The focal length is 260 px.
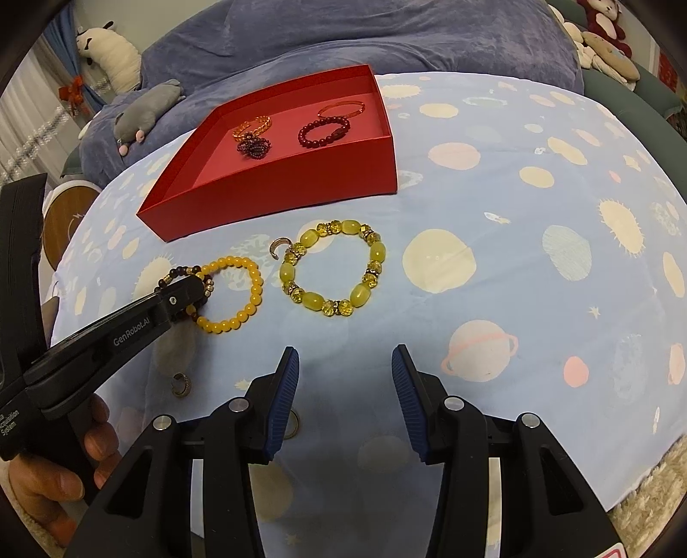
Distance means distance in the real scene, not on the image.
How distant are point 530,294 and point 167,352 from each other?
258mm

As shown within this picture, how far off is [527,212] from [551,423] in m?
0.15

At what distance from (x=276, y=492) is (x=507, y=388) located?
136 mm

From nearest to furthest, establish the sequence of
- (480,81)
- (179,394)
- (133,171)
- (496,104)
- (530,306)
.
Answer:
(530,306) < (179,394) < (496,104) < (480,81) < (133,171)

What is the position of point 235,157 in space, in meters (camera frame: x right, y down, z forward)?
(-0.138, -0.166, 0.286)

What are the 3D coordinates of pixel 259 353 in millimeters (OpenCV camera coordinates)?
(-52, 40, 155)

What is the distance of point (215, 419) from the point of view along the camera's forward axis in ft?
0.22

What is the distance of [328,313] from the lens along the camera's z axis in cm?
15.6

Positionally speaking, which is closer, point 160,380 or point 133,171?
point 160,380

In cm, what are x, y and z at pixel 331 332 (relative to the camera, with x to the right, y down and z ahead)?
(-0.8, 2.5, 15.2)

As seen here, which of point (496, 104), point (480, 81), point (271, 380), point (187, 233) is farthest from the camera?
point (480, 81)

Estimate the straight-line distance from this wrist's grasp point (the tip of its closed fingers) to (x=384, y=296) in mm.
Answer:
47

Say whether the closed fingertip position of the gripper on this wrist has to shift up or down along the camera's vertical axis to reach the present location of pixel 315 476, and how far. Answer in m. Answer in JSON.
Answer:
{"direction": "down", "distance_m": 0.061}

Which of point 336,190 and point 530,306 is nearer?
point 530,306

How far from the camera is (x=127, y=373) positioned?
16.9cm

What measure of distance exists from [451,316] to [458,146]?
172 millimetres

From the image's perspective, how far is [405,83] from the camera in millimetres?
314

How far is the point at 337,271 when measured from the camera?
17.1 centimetres

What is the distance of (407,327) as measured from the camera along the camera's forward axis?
14.3 cm

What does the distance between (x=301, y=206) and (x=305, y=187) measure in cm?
2.3

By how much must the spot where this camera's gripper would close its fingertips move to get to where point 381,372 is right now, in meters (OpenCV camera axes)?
(0.018, 0.008, 0.005)

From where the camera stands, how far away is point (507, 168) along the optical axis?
18.6cm

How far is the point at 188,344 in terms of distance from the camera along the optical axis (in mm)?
169

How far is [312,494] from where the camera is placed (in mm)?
108

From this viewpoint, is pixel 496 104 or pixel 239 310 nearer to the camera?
pixel 239 310

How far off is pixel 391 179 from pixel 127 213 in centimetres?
41.7

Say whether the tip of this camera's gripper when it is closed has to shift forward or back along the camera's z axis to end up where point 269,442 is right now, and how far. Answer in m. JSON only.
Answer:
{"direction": "back", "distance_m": 0.061}
